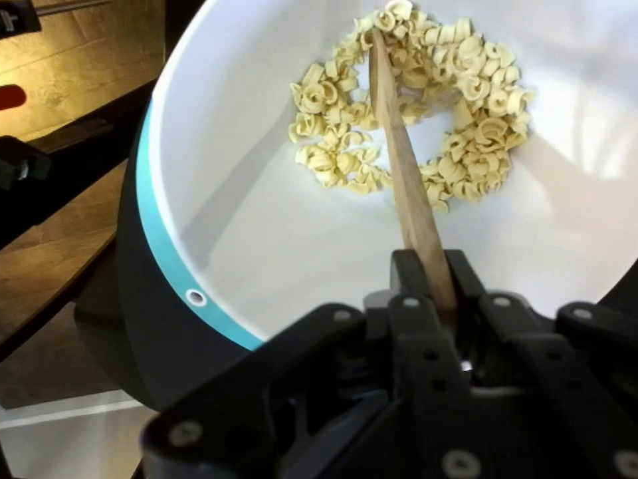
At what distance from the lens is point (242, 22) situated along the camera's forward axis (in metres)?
0.264

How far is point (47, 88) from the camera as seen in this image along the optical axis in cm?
130.4

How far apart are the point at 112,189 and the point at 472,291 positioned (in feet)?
4.888

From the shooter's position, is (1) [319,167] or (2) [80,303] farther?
(2) [80,303]

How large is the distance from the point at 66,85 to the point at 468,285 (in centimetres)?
140.4

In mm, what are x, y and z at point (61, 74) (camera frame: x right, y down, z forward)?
(-651, -420, 1277)

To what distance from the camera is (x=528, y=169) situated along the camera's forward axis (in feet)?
1.117

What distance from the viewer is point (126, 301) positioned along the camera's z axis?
568mm

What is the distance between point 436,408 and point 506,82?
0.299 metres

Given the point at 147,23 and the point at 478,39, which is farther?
the point at 147,23

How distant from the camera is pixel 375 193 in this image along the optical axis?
408 millimetres

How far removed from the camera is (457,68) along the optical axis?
1.089 ft

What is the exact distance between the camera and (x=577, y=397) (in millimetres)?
83

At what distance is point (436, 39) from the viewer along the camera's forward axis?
0.323m

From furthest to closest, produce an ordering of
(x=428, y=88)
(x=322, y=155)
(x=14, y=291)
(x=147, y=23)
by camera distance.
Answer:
(x=14, y=291) > (x=147, y=23) > (x=322, y=155) > (x=428, y=88)

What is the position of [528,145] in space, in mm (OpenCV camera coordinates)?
(148, -66, 336)

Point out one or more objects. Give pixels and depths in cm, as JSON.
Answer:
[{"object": "wooden utensil", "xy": [407, 166], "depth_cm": 20.4}]

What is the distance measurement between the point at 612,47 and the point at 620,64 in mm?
10
